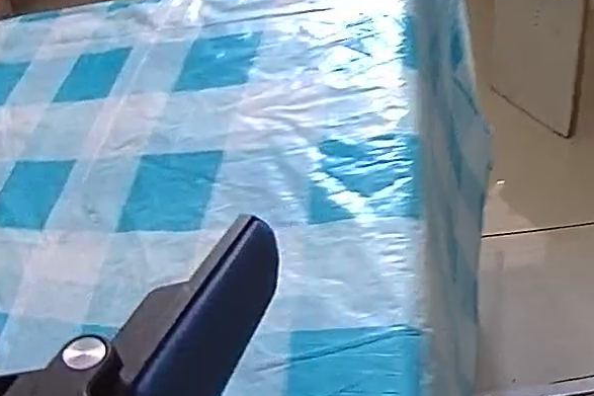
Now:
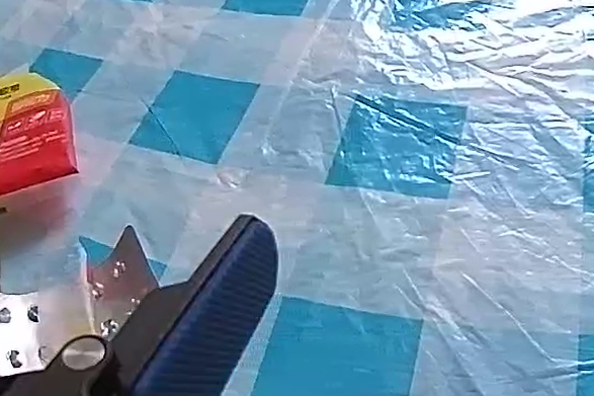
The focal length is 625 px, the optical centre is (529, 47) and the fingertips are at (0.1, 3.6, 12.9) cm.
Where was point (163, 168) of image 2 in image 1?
[7, 240]
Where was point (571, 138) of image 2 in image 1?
[305, 162]
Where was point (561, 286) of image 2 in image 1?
[281, 291]
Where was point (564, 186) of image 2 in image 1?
[293, 205]
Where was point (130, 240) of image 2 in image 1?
out of view
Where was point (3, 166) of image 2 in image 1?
out of view
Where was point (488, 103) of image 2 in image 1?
[241, 144]
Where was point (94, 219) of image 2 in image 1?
out of view
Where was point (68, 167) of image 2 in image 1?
out of view
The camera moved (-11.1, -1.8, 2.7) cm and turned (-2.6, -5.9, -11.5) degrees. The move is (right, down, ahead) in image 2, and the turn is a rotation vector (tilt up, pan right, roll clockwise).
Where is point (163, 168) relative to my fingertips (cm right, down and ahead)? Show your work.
Match in image 1: (7, 240)
Lens distortion: too large to triangulate
Depth ≈ 25.3 cm
Right of the camera ≈ -17.2 cm
Down from the camera ≈ 5.7 cm
From the fingertips = (right, down, depth) - fingertips = (-17.2, 5.7, 25.3) - (0.1, 3.6, 12.9) = (-17.3, 2.1, 12.4) cm
Between the fingers? no
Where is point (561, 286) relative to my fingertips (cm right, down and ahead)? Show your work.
Match in image 1: (281, 291)
Lens distortion: too large to triangulate
Depth ≈ 22.5 cm
Right of the camera ≈ 1.2 cm
Down from the camera ≈ 9.1 cm
From the fingertips = (right, down, depth) - fingertips = (1.2, 9.1, 22.5) - (0.1, 3.6, 12.9) = (1.1, 5.5, 9.6) cm
Between the fingers? no
